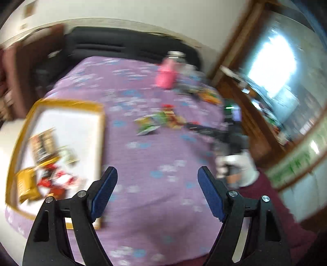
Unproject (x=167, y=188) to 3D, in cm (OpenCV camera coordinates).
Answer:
(2.4, 13.3, 29.4)

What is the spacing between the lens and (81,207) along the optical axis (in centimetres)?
5.6

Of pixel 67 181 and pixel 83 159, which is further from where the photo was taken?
pixel 83 159

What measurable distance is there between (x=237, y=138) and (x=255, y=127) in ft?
3.095

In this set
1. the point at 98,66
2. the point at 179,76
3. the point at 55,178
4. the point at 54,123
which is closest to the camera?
the point at 55,178

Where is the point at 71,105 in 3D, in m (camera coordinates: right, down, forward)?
(-0.256, -0.087, 0.306)

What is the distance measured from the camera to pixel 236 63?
1188 millimetres

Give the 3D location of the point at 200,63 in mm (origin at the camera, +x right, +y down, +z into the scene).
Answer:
(603, -1006, 1510)

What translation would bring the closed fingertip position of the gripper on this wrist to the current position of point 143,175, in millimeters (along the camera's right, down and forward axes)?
(-34, 65, 166)

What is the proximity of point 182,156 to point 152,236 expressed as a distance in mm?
240

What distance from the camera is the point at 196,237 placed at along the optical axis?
0.727 feet

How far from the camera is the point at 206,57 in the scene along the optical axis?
1.610m

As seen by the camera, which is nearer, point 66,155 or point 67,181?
point 67,181

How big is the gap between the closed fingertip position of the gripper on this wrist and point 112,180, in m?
0.050

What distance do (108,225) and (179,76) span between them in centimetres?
78.9

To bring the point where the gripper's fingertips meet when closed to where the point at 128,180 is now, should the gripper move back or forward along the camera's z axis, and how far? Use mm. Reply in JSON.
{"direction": "forward", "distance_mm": 144}

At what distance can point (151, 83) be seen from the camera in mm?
573

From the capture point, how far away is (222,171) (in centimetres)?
28.1

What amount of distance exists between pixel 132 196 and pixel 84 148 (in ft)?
0.546

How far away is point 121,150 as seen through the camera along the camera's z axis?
31.7cm

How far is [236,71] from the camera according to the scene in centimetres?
124.6

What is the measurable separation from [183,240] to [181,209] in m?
0.084

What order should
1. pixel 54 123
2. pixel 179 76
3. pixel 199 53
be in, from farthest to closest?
pixel 199 53
pixel 179 76
pixel 54 123

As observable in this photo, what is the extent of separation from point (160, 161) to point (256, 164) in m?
1.012

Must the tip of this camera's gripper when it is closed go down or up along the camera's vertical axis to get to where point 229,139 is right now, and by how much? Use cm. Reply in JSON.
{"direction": "up", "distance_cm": 2.4}

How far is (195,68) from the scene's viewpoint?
4.799ft

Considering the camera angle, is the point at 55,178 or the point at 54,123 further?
the point at 54,123
